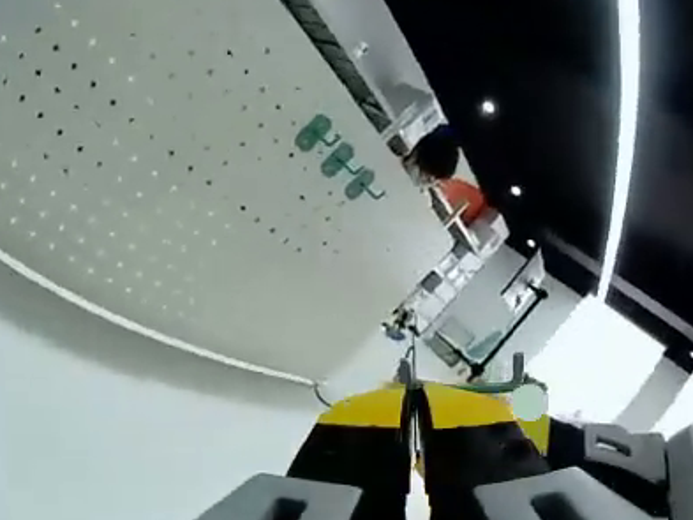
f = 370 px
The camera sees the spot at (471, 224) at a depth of 5.02 metres.
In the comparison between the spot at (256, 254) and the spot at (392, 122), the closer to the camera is the spot at (256, 254).
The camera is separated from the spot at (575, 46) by 1.98 metres.
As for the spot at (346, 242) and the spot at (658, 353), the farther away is the spot at (658, 353).
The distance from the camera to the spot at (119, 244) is 0.33 metres.
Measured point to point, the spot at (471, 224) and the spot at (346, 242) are 4.87 metres apart.
